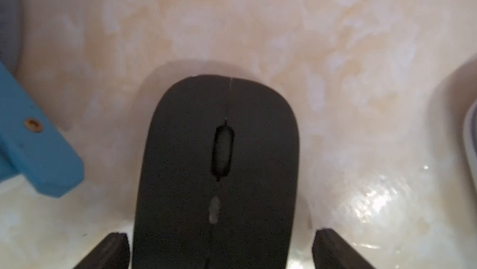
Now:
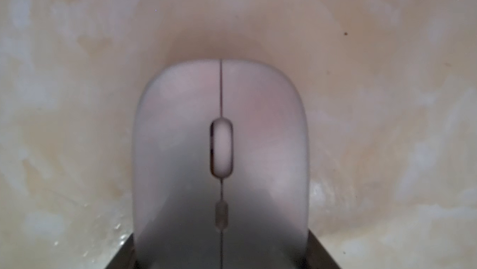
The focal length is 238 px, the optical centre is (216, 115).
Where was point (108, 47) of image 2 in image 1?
[395, 99]
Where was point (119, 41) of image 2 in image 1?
[404, 90]
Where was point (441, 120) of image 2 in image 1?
out of view
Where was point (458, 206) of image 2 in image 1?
out of view
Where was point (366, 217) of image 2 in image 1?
out of view
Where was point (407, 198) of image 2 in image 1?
out of view
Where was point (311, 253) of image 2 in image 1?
on the gripper
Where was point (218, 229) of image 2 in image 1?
moved
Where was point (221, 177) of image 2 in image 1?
moved
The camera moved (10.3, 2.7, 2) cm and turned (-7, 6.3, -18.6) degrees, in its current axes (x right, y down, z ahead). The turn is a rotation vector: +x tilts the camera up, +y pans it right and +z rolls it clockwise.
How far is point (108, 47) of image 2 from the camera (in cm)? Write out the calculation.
In image 1: (395, 99)
Lens distortion: small, but non-square pixels can throw off triangulation
Estimated depth ≈ 8.7 cm
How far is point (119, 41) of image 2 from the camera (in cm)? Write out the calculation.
In image 1: (404, 90)
Lens distortion: small, but non-square pixels can throw off triangulation
Estimated depth ≈ 8.6 cm
